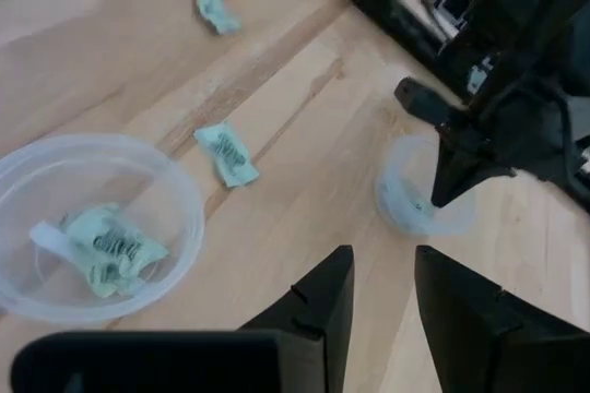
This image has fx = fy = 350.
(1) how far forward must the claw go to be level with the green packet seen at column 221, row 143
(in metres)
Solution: 0.203
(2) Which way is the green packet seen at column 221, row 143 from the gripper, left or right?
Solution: left
